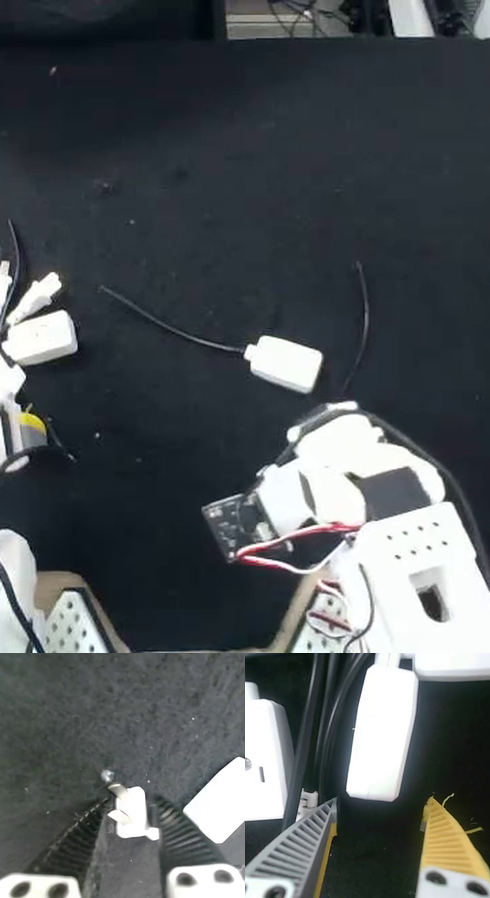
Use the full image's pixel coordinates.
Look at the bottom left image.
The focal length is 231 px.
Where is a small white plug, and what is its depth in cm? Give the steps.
Position in the image: (131, 816)
Endpoints: (133, 837), (134, 787)
Size in the image = √((134 - 133)² + (837 - 787)²) = 50 px
Actual size ≈ 2.5 cm
Distance from the camera = focal length · actual size / size in the image = 231 · 2.5 / 50 = 11.6 cm
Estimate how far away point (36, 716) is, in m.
0.084
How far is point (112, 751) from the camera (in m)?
0.106
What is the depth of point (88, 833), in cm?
9.9
